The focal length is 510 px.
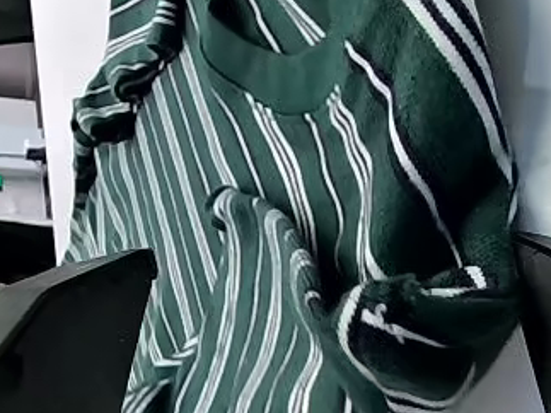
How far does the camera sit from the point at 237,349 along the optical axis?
0.552ft

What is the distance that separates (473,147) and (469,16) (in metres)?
0.026

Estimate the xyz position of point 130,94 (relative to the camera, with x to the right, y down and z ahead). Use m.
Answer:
(-0.080, -0.061, 0.292)

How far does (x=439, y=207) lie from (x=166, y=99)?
193mm

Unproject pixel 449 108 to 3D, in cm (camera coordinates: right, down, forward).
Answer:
(3.0, -1.7, 9.0)

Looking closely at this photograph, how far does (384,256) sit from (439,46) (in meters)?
0.038

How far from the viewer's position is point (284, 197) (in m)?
0.160

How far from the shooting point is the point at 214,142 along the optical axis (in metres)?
0.205

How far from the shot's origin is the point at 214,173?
0.206 metres

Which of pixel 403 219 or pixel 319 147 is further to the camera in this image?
pixel 319 147

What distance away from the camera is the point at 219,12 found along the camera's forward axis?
0.195 metres

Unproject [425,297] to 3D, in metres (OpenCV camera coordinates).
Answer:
(0.023, 0.014, 0.076)

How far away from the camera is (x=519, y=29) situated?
10.2cm

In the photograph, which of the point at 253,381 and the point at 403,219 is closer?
the point at 403,219

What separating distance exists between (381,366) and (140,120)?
24.3cm

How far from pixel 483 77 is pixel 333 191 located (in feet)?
0.180

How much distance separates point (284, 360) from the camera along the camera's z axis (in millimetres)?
138

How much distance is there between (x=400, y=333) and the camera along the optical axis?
7.6cm

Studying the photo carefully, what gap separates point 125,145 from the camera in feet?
1.041

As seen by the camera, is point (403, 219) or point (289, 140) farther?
point (289, 140)

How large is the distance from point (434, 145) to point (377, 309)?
3.2cm
